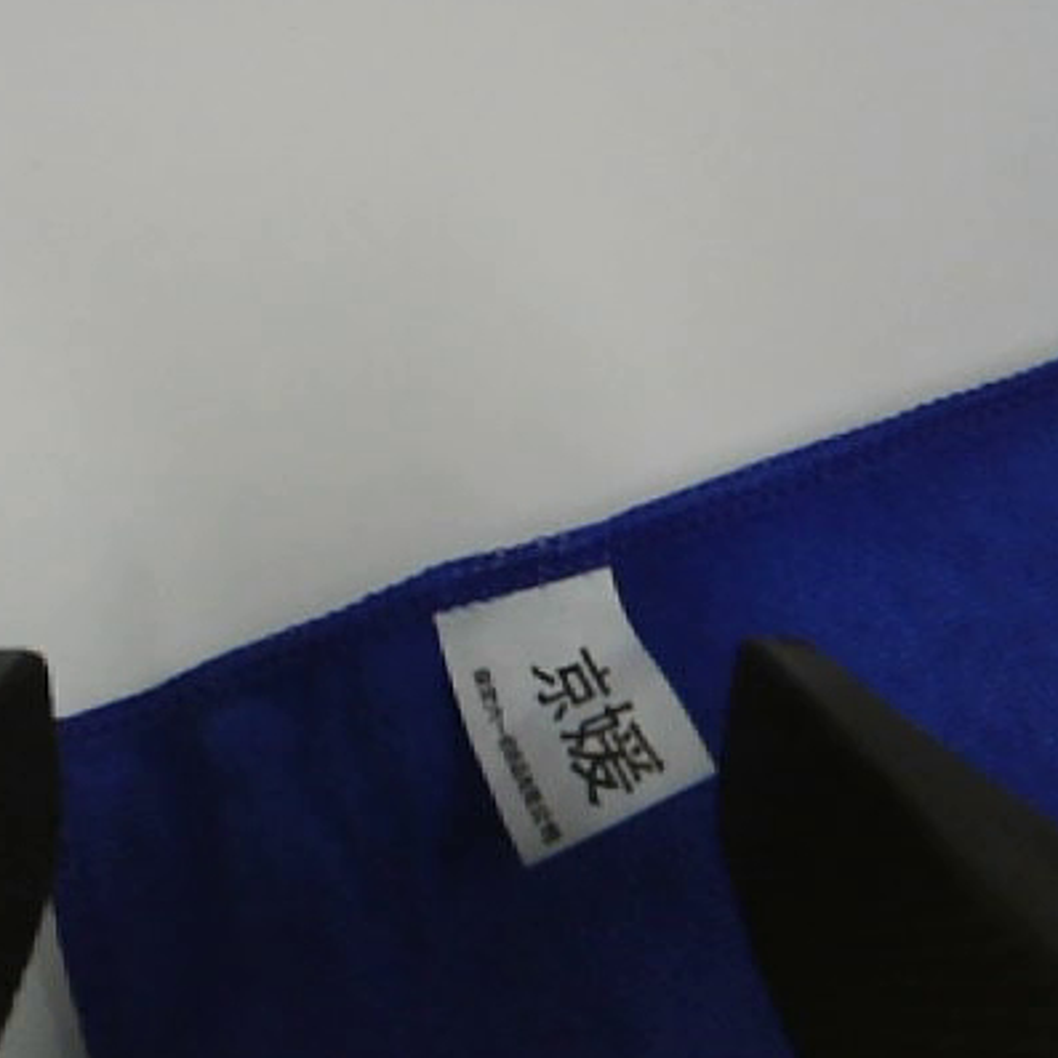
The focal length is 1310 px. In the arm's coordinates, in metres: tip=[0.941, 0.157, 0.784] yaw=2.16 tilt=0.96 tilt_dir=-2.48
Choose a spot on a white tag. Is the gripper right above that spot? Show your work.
White tag: at (558, 712)
Spot straight below the gripper: (413, 886)
Error right in the image ≈ 0.020 m
Error up in the image ≈ 0.021 m
Image right, in the arm's axes = (cos(yaw), sin(yaw)) = (cos(2.16), sin(2.16)) = (-0.556, 0.831)
Image up, in the arm's axes = (-sin(yaw), cos(yaw)) = (-0.831, -0.556)
Move = error right × image right + error up × image up = 0.020 × (-0.556, 0.831) + 0.021 × (-0.831, -0.556) = (-0.029, 0.005) m
Goal = tip + move = (0.941, 0.157) + (-0.029, 0.005) = (0.912, 0.162) m
Length of the move = √((-0.029)² + 0.005²) = 0.029 m
Lined up (within 0.02 m)? 0.029 ≥ 0.02, so no
